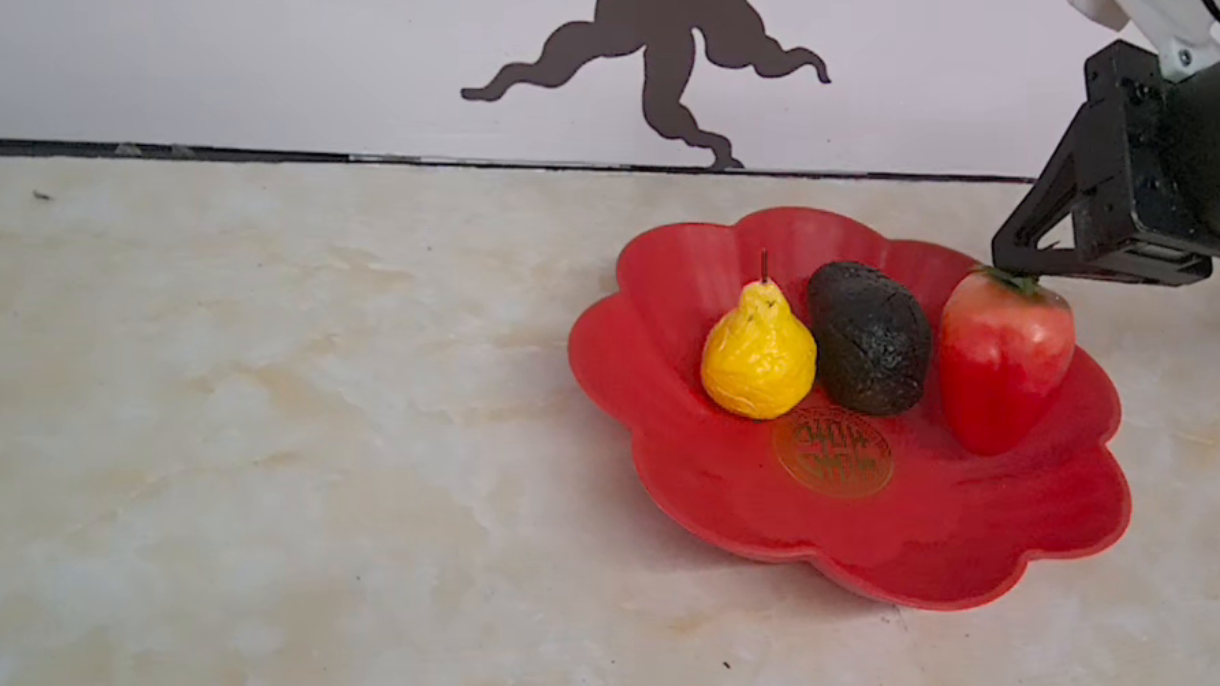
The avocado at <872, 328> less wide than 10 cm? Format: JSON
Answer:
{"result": true}
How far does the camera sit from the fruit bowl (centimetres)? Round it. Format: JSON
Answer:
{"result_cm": 42}
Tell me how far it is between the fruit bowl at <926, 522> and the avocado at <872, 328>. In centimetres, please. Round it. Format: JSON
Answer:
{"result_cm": 9}
